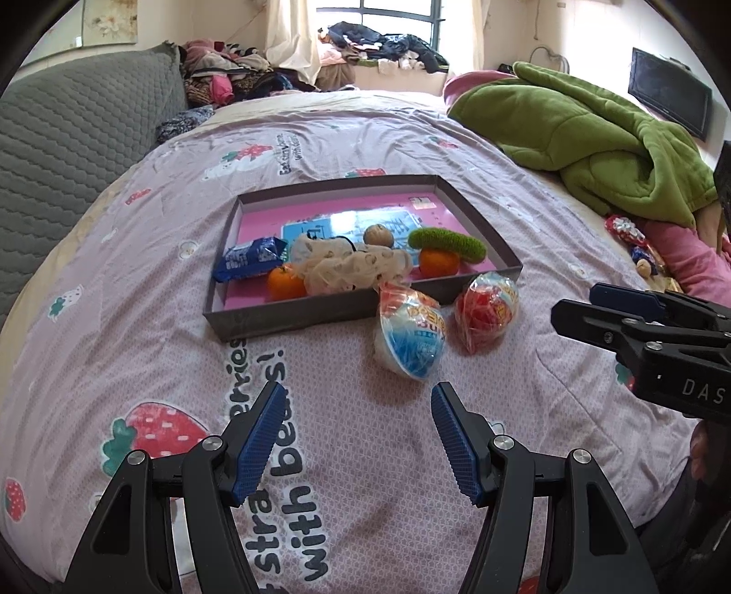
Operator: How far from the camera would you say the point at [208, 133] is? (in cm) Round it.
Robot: The camera is 67 cm from the point at [208, 133].
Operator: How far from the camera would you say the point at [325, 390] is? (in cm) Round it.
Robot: The camera is 20 cm from the point at [325, 390].
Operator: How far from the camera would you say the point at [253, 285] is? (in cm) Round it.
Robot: The camera is 27 cm from the point at [253, 285].
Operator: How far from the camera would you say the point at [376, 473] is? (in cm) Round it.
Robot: The camera is 16 cm from the point at [376, 473].
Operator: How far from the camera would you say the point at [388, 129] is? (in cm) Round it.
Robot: The camera is 59 cm from the point at [388, 129].
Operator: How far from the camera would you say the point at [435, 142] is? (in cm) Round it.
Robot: The camera is 56 cm from the point at [435, 142].
